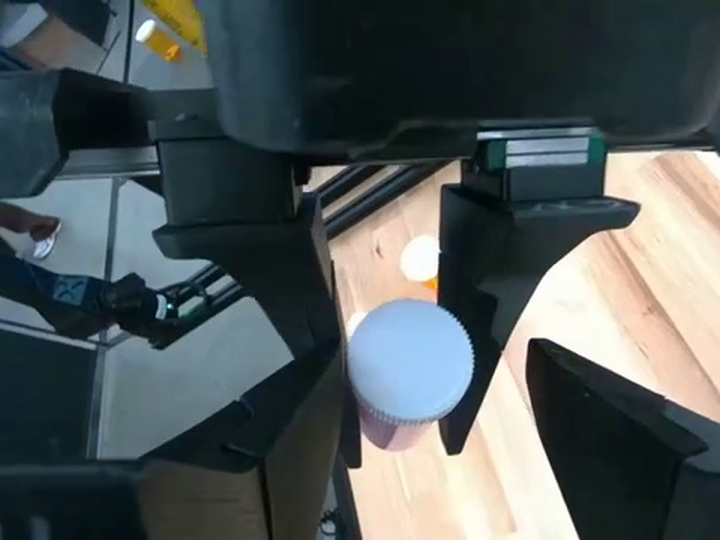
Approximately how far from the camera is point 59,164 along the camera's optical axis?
0.09 metres

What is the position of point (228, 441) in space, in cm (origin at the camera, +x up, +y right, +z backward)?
(-2.2, -1.7, -6.3)

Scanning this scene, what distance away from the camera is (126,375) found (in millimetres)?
2340

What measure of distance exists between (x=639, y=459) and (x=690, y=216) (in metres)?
0.42

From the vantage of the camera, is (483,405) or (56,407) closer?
(483,405)

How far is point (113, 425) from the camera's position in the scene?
2256 mm

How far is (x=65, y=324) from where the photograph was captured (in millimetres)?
620

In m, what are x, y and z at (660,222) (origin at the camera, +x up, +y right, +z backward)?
(0.042, 0.264, -0.406)

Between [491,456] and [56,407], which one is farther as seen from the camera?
[56,407]

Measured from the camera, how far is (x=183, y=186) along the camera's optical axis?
0.307 feet

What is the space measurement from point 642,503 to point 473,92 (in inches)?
2.32

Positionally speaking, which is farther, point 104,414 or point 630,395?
point 104,414

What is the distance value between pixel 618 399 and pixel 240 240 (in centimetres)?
7.2

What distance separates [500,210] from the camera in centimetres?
10.2

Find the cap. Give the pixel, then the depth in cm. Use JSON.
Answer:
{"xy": [411, 360], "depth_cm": 10.4}

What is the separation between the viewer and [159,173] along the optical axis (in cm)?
9.6

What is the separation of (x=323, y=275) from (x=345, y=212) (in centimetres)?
51.8

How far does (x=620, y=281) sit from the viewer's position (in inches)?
16.10
